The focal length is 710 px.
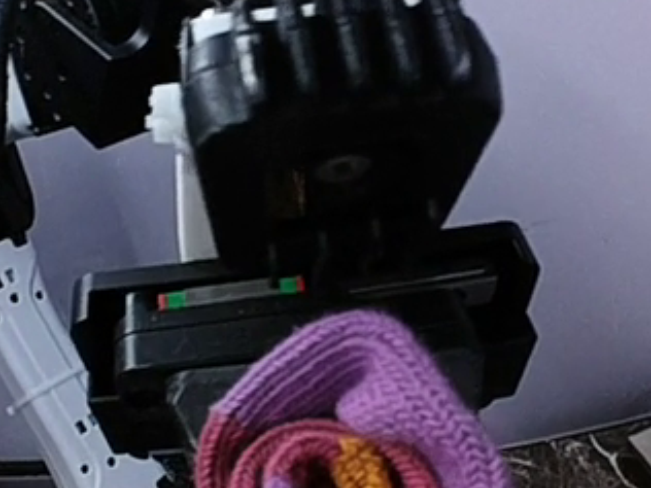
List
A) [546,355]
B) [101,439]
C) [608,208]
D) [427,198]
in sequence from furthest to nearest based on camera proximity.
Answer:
1. [546,355]
2. [608,208]
3. [101,439]
4. [427,198]

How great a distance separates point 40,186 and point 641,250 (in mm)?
561

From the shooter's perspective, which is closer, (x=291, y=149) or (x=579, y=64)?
(x=291, y=149)

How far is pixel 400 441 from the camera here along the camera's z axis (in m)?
0.08

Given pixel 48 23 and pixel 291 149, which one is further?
pixel 48 23

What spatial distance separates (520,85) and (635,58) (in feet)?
0.37

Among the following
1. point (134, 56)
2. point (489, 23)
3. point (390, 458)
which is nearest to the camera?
point (390, 458)

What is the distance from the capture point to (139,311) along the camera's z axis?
0.454ft

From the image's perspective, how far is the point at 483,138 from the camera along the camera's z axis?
0.09m

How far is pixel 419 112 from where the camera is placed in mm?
77

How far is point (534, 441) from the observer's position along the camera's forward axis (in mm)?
727

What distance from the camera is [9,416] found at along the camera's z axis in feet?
2.16

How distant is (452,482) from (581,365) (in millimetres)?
670

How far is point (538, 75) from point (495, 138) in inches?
2.61

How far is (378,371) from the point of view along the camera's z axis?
83mm

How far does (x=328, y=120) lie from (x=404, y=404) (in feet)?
0.11

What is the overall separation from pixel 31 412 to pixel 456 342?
34.7cm

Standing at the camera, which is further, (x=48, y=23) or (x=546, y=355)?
(x=546, y=355)

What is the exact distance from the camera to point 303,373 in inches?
3.43

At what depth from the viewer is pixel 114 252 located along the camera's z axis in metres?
0.60

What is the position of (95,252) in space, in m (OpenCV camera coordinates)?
(-0.202, 0.009, 0.600)

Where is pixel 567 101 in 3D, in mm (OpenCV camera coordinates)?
(210, -121, 579)

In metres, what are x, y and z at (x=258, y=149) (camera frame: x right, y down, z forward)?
(-0.008, -0.011, 0.079)
